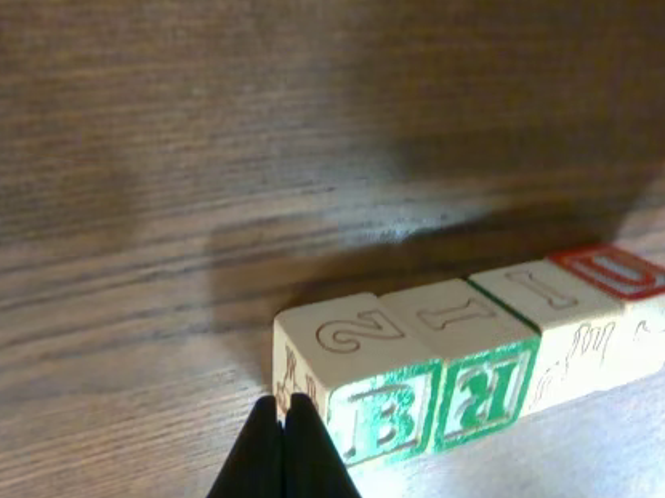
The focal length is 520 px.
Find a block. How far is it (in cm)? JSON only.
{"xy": [484, 343], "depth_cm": 12.3}
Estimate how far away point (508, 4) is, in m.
0.12
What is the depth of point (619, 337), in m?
0.14
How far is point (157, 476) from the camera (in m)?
0.14
